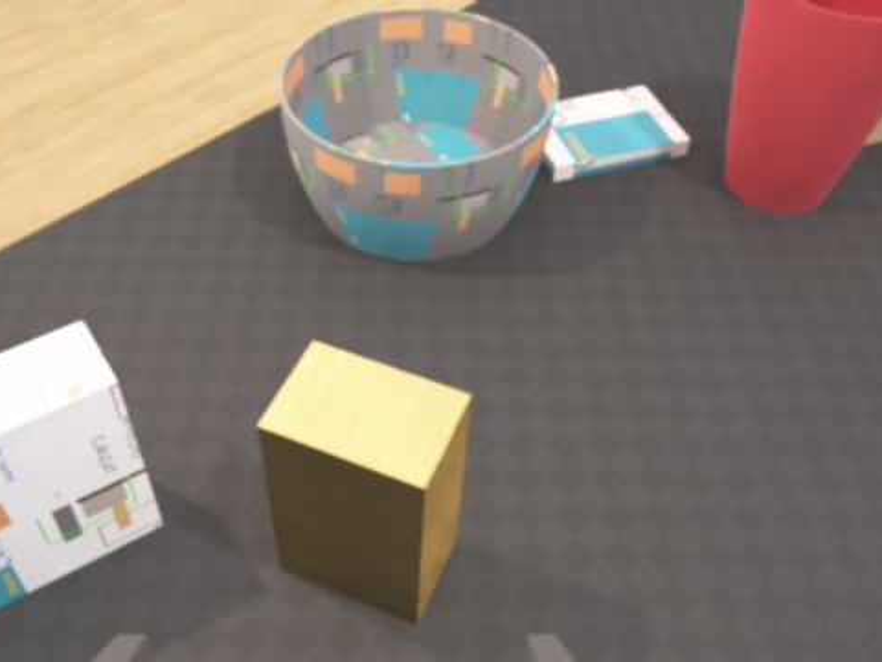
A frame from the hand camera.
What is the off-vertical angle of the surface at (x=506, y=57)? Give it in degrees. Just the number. 4
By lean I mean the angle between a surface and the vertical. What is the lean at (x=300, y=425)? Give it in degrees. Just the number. 90
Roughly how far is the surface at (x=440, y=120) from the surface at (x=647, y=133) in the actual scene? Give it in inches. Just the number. 5.1
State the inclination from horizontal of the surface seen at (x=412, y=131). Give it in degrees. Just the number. 1
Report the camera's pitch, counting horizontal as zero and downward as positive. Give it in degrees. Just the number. 48
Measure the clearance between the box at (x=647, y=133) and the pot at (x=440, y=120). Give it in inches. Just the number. 0.7
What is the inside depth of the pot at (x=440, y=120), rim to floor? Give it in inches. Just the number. 2.8
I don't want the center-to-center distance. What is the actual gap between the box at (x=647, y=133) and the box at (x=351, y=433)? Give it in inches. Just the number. 10.0
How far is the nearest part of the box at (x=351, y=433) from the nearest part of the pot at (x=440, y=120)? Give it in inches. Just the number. 5.5
